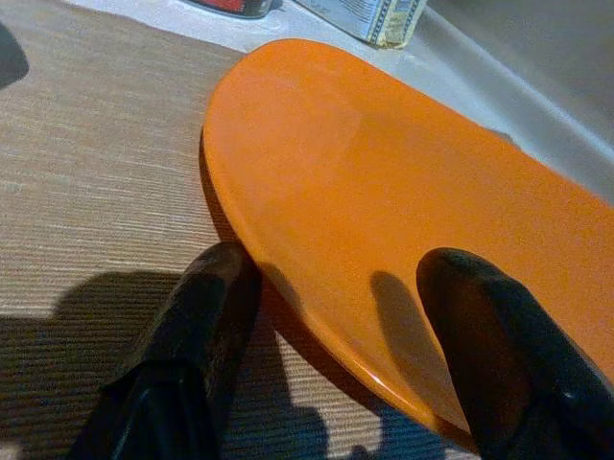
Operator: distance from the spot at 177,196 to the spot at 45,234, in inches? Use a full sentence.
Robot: As the crow flies, the spot at 177,196 to the spot at 45,234 is 1.4 in.
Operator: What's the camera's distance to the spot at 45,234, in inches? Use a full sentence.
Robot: In this image, the depth of the spot at 45,234 is roughly 3.8 in.
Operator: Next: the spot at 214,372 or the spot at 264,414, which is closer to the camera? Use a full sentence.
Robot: Of the spot at 264,414 and the spot at 214,372, the one nearer the lens is the spot at 214,372.
